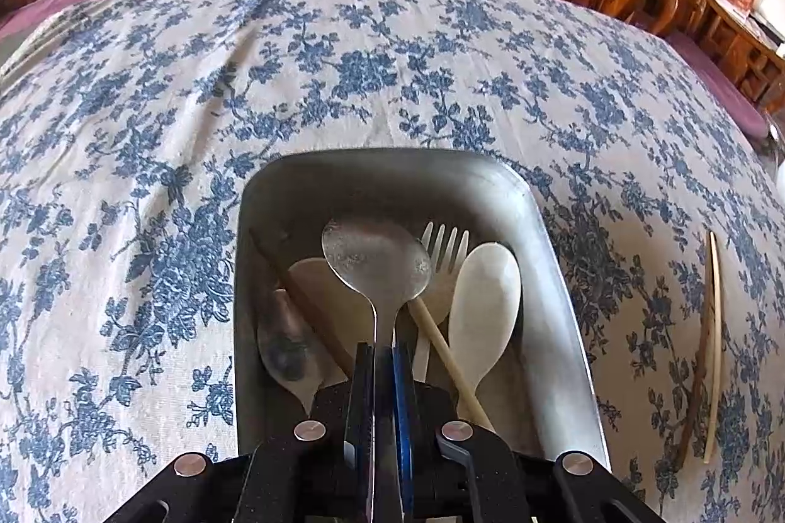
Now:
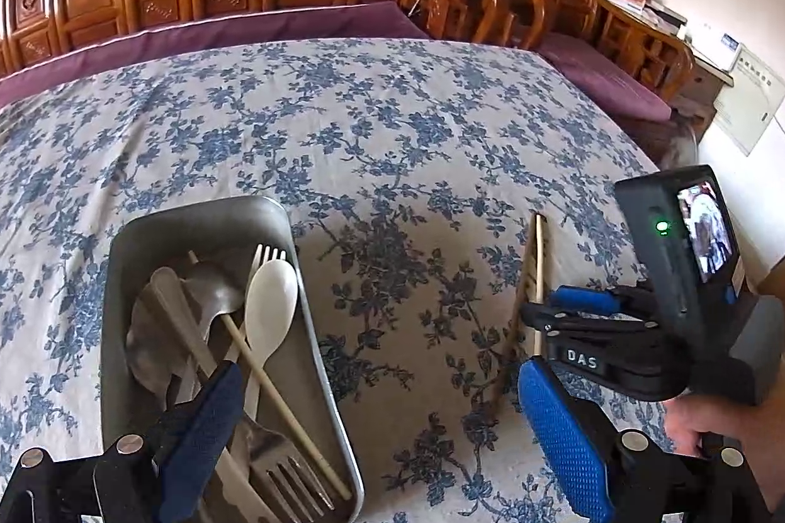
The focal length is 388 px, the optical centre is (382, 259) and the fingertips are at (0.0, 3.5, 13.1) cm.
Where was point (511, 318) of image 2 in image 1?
[697, 349]
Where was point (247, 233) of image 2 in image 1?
[446, 199]
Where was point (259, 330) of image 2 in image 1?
[466, 341]
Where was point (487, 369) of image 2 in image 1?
[678, 407]
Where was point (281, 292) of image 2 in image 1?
[499, 291]
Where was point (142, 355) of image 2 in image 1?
[288, 350]
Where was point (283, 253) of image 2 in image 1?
[487, 238]
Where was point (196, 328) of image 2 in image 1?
[376, 323]
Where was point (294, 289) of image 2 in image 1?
[516, 290]
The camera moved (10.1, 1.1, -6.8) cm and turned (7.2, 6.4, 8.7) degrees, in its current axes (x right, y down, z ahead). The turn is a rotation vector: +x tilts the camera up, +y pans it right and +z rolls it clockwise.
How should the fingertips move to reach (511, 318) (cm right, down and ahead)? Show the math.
Match in image 1: (697, 349)
Lens distortion: too large to triangulate
Depth by eye ≈ 27.2 cm
Right of the camera ≈ 9.4 cm
Down from the camera ≈ 4.3 cm
From the fingertips = (right, down, depth) - fingertips = (9.4, 4.3, 27.2) - (0.0, 3.5, 13.1) = (9.4, 0.8, 14.1) cm
Between the fingers? no
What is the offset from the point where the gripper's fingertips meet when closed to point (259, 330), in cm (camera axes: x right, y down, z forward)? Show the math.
Match in image 1: (466, 341)
Lens distortion: small
Without the rotation = (466, 341) rotated by (-7.2, -6.4, -8.7) degrees = (439, 381)
Shift in x = 439 - 259 = 180 px
Pixels from centre = 439 - 382 = 57 px
Depth = (focal length · move right - pixels from centre · move ahead) / shift = (388 · 10.1 - 57 · (-6.8)) / 180 = (3918.8 - (-387.6)) / 180 = 4306.4 / 180 = 23.9 cm
Right of the camera ≈ -8.0 cm
Down from the camera ≈ 4.6 cm
From the fingertips = (right, down, depth) - fingertips = (-8.0, 4.6, 23.9) - (0.0, 3.5, 13.1) = (-8.0, 1.1, 10.8) cm
Between the fingers? no
